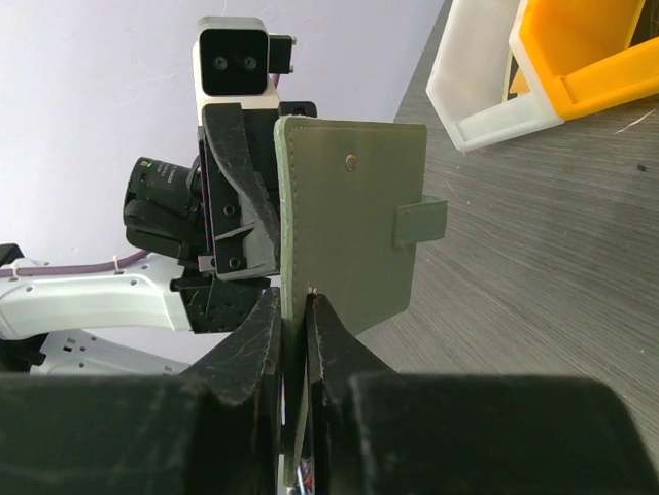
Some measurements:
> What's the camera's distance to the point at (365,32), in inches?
28.1 inches
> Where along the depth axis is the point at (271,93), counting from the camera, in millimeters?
287 millimeters
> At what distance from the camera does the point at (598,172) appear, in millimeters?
305 millimeters
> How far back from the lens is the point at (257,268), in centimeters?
21.4 centimeters
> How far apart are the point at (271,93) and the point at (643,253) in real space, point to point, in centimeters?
24.0 centimeters
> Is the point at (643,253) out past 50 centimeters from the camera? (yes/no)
no
